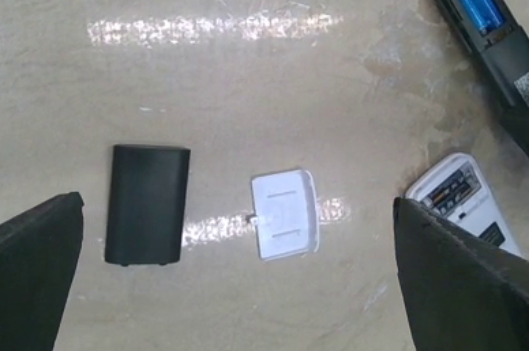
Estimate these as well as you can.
how much do we shift the wrist sideways to center the fingers on the black cover seen at column 149, row 174

Left 50 mm.

Along the approach direction, how far must the gripper still advance to reach the black cover seen at column 149, row 174?

81 mm.

